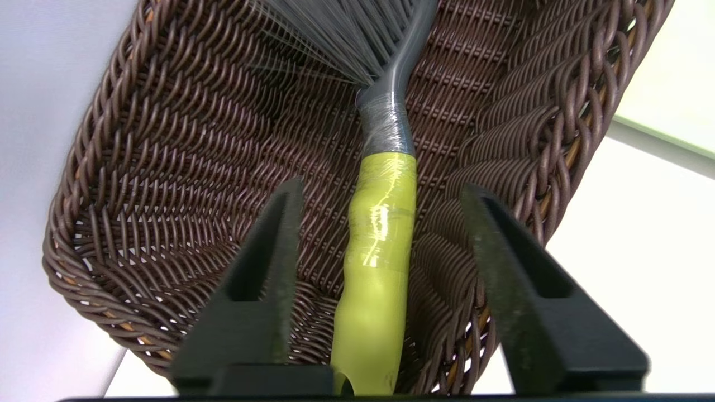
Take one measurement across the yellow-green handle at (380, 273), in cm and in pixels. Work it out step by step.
Physical size ≈ 2.6 cm
Endpoints: (344, 270), (407, 276)
Apparent size = sqrt((407 - 344)^2 + (276 - 270)^2) = 63 px
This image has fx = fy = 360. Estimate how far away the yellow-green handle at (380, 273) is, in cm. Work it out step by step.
Distance = focal length * physical size / apparent size = 360 * 2.6 / 63 = 14.9 cm
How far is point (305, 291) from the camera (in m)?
0.230
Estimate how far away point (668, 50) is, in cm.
20.5
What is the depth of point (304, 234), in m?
0.248
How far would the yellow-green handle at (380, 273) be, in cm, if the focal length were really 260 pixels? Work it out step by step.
Distance = focal length * physical size / apparent size = 260 * 2.6 / 63 = 10.7 cm
